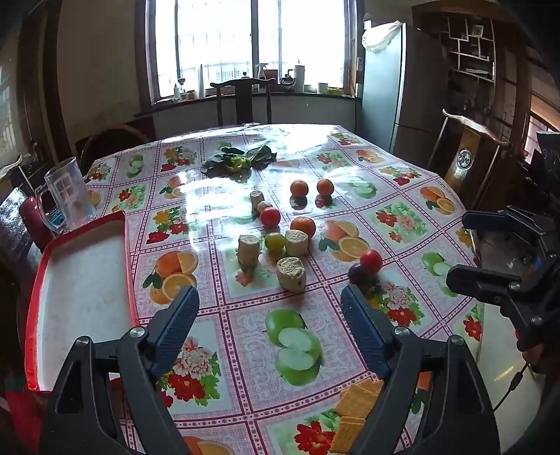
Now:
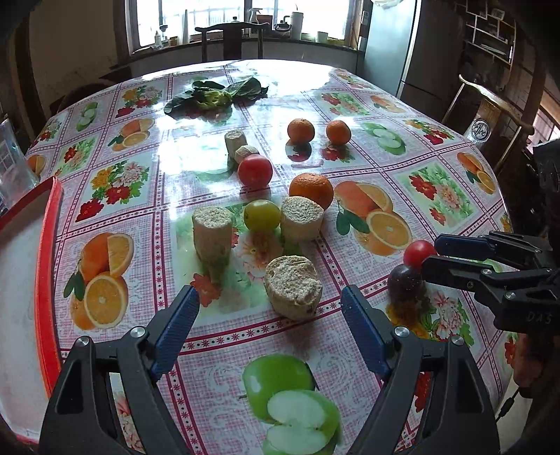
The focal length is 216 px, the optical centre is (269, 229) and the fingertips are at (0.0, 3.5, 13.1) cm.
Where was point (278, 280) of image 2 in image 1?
[283, 267]
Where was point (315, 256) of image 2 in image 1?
[305, 262]
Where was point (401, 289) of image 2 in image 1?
[355, 276]
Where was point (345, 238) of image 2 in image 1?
[324, 252]
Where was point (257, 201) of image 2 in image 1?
[271, 233]
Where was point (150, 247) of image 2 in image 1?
[209, 258]
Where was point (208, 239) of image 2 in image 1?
[247, 251]
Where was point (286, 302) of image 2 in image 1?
[287, 277]
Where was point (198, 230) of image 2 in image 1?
[241, 246]
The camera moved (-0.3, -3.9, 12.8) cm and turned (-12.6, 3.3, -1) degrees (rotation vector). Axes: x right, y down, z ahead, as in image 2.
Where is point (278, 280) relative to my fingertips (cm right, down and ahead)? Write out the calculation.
In image 1: (283, 267)
Lens distortion: small
With the camera's turn undone = (283, 267) rotated by (12.6, -3.3, 1) degrees = (270, 219)
Disparity in y = 219 − 280 = -61 px
Pixels from centre = 219 − 229 = -10 px
Depth = (focal length × move down − pixels from centre × move ahead) ÷ disparity = (216 × (-3.9) − (-10) × 12.8) ÷ (-61) = (-842.4 − (-128)) ÷ (-61) = -714.4 ÷ (-61) = 11.7 cm
Right of the camera = (x − centre x) × depth ÷ focal length = (278 − 269) × 11.7 ÷ 216 = 0.5 cm
Down from the camera = (y − centre y) × depth ÷ focal length = (280 − 229) × 11.7 ÷ 216 = 2.8 cm
Offset = (right, down, depth) − fingertips = (0.5, 2.8, 11.7) − (0.0, 3.5, 13.1) = (0.5, -0.7, -1.4) cm
Between the fingers? maybe
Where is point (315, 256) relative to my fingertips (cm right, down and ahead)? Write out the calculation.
In image 1: (305, 262)
Lens distortion: small
With the camera's turn undone = (305, 262) rotated by (12.6, -3.3, 1) degrees = (292, 215)
Disparity in y = 215 − 256 = -41 px
Pixels from centre = 215 − 229 = -14 px
Depth = (focal length × move down − pixels from centre × move ahead) ÷ disparity = (216 × (-3.9) − (-14) × 12.8) ÷ (-41) = (-842.4 − (-179.2)) ÷ (-41) = -663.2 ÷ (-41) = 16.2 cm
Right of the camera ≈ 3.6 cm
Down from the camera ≈ 2.1 cm
Offset = (right, down, depth) − fingertips = (3.6, 2.1, 16.2) − (0.0, 3.5, 13.1) = (3.6, -1.4, 3.1) cm
Between the fingers? no
